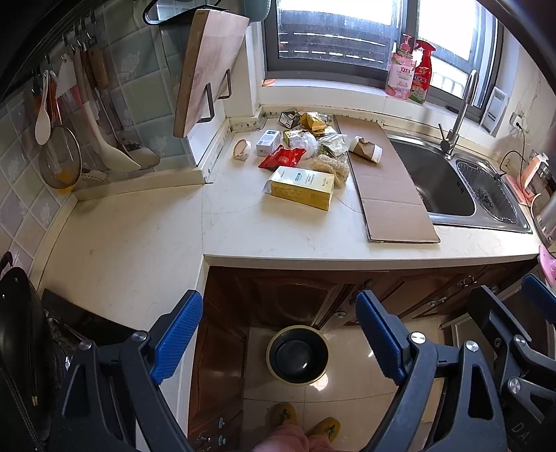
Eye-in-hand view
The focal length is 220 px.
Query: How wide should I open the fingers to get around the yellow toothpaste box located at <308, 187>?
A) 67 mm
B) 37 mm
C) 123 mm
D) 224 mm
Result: A
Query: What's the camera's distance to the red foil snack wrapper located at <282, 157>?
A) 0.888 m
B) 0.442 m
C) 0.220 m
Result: B
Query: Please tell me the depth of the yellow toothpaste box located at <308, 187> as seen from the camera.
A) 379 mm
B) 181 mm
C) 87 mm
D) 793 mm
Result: A
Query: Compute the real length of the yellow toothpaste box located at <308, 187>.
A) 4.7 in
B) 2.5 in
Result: A
